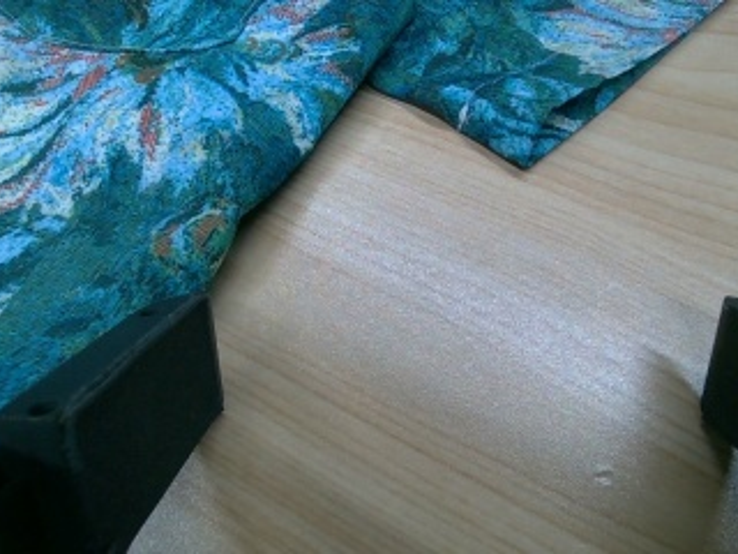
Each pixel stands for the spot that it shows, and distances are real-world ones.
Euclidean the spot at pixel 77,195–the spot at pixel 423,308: 0.081 meters.
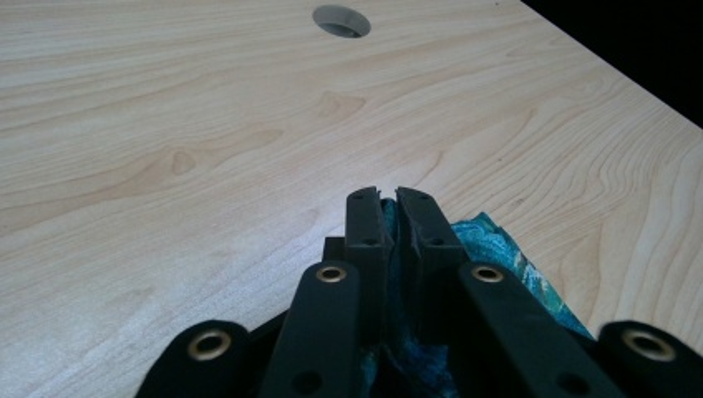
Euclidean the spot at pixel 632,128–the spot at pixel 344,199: 0.281 meters.
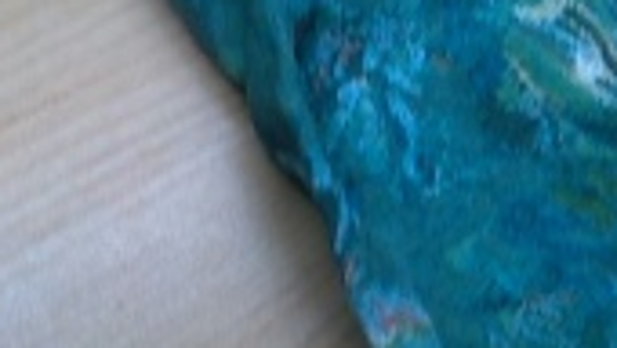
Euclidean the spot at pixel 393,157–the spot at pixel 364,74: 0.018 meters.
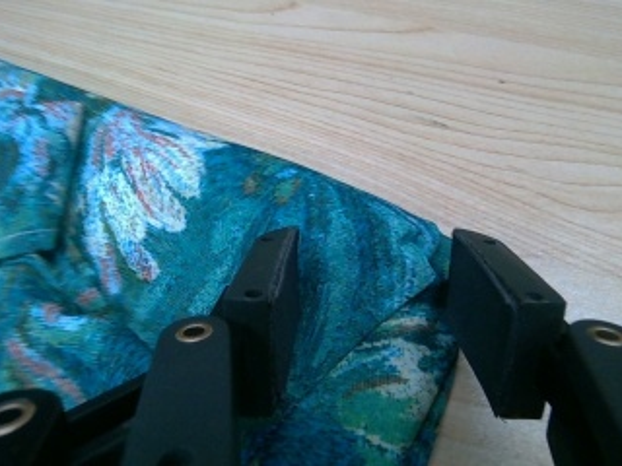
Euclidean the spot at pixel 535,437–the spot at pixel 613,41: 0.158 meters.
